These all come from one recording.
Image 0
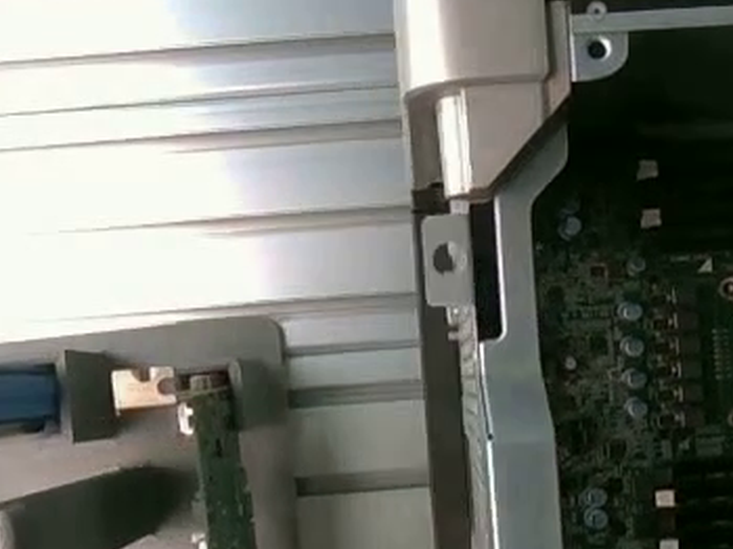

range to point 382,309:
37.3 cm
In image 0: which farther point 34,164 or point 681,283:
point 34,164
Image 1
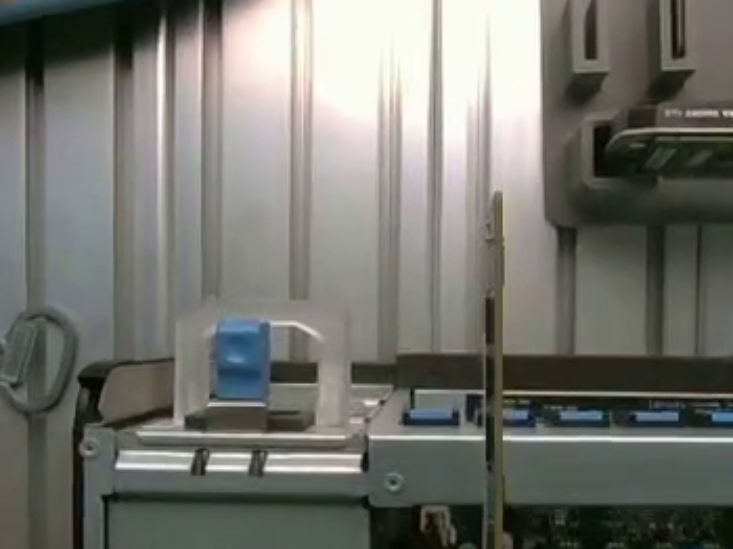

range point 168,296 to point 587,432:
22.6 cm
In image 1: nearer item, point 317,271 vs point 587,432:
point 587,432
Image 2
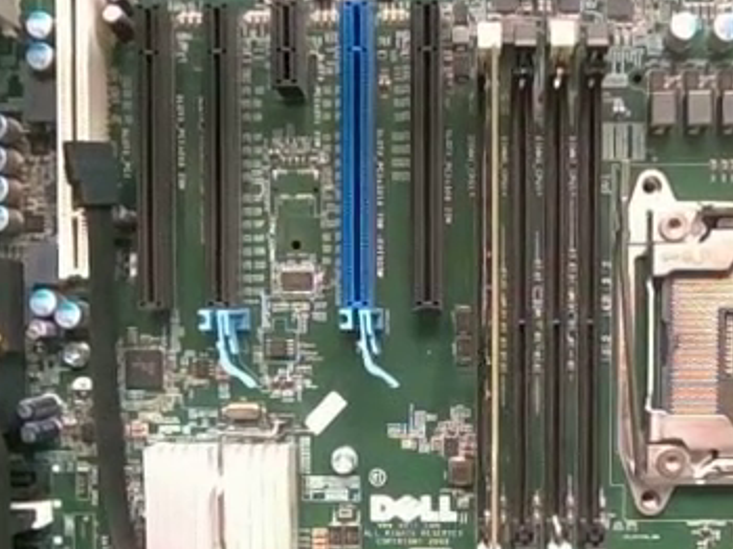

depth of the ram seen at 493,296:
24.2 cm
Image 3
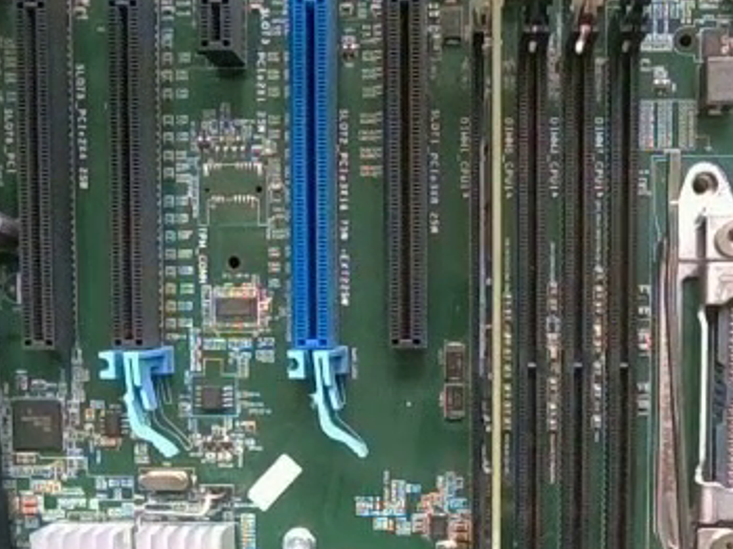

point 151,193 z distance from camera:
19.4 cm
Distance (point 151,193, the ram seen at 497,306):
8.2 cm
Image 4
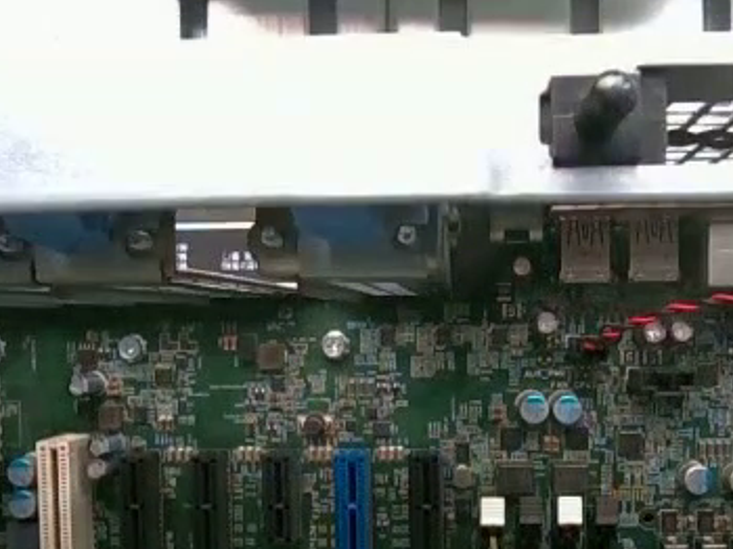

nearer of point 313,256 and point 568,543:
point 313,256
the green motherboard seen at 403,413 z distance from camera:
23.2 cm
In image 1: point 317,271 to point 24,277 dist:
13.2 cm
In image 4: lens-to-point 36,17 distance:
26.8 cm
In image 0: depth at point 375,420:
36.7 cm
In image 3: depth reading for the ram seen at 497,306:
18.1 cm
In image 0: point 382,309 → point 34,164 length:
17.1 cm
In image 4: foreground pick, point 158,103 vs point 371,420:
point 158,103
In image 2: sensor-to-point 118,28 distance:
25.7 cm
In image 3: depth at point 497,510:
17.9 cm
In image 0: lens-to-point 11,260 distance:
38.9 cm
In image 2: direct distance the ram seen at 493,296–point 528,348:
1.9 cm
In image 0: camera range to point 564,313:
34.8 cm
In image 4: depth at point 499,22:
25.3 cm
